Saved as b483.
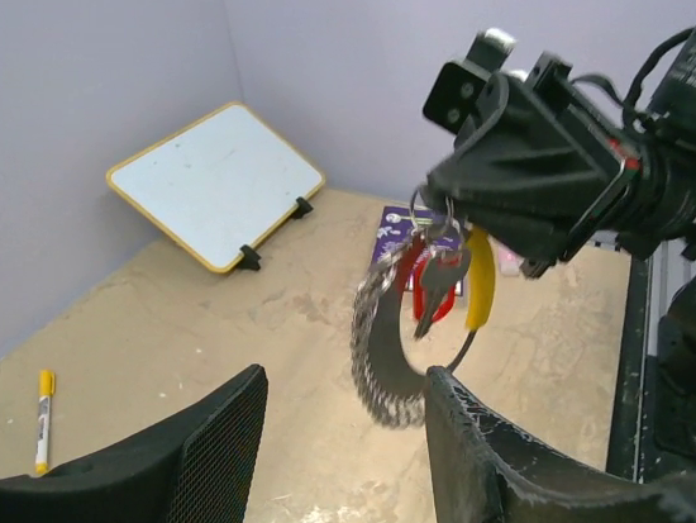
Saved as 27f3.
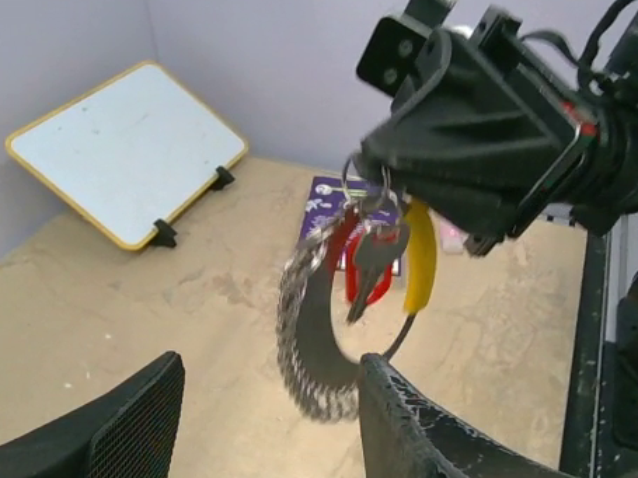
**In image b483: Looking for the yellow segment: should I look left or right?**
Right

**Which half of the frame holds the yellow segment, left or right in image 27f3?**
Right

